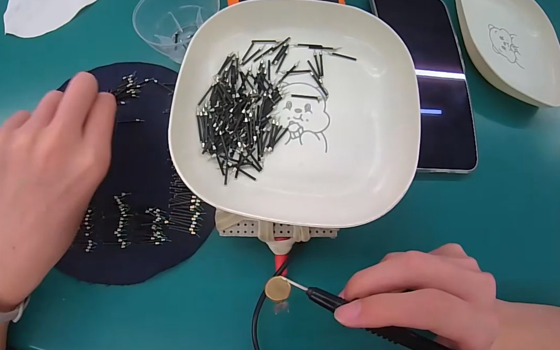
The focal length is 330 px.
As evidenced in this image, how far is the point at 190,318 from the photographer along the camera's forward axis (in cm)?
21.5

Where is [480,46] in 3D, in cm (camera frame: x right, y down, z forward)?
(17.7, -10.9, 22.3)

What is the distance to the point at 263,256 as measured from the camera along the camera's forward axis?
22.7cm

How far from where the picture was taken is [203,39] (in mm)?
195

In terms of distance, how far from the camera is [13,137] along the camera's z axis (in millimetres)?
137

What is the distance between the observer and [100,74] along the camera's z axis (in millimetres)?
243

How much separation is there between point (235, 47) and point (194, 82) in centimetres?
4.4

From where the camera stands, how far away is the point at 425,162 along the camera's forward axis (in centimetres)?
23.5

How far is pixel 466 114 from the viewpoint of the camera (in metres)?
0.24

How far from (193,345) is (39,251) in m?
0.13

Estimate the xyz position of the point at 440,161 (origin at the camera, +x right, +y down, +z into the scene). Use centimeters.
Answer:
(12.8, -1.2, 23.4)

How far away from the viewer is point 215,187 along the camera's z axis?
194 mm

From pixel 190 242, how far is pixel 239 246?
1.40 inches

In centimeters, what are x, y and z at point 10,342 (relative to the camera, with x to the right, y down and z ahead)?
(-24.6, 15.8, 19.5)

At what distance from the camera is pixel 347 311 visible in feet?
0.46

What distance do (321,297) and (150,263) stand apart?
13.4 centimetres
